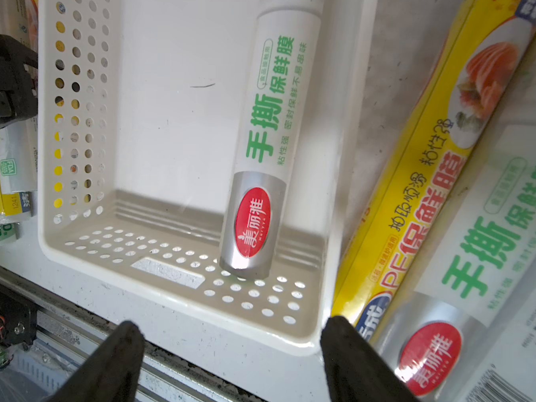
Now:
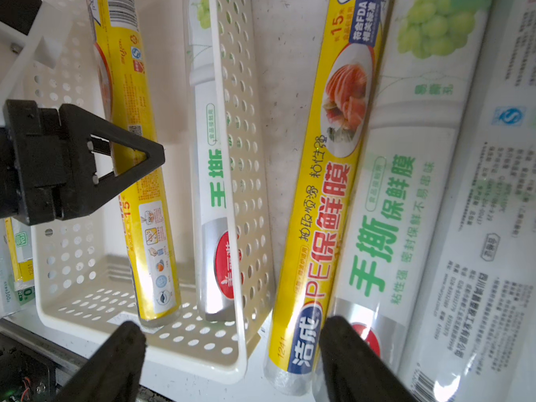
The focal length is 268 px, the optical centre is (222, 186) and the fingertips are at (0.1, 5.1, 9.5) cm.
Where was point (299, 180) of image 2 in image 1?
[402, 163]
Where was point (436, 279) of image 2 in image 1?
out of view
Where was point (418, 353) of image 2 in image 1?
[494, 355]
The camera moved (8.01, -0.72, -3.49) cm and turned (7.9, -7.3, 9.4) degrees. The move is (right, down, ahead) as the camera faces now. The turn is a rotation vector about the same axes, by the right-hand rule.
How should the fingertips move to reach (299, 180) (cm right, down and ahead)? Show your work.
In image 1: (402, 163)
Lens distortion: small
Without the rotation = (402, 163) rotated by (-7.9, 7.3, -9.4) degrees = (450, 165)
Shift in x = 450 − 299 = 151 px
Pixels from centre = 450 − 222 = 228 px
Depth = (focal length × move right − pixels from centre × move ahead) / shift = (268 × 8.01 − 228 × (-3.49)) / 151 = (2146.68 − (-795.72)) / 151 = 2942.4 / 151 = 19.5 cm
Right of the camera = (x − centre x) × depth / focal length = (299 − 222) × 19.5 / 268 = 5.6 cm
Down from the camera = (y − centre y) × depth / focal length = (180 − 186) × 19.5 / 268 = -0.4 cm
Offset = (right, down, depth) − fingertips = (5.6, -0.4, 19.5) − (0.1, 5.1, 9.5) = (5.5, -5.5, 10.0) cm
Between the fingers? no
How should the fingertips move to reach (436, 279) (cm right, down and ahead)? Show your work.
In image 1: out of view, so can't triangulate
Depth ≈ 15.5 cm
Right of the camera ≈ 12.4 cm
Down from the camera ≈ 5.0 cm
Offset = (right, down, depth) − fingertips = (12.4, 5.0, 15.5) − (0.1, 5.1, 9.5) = (12.3, -0.1, 6.0) cm
Between the fingers? no
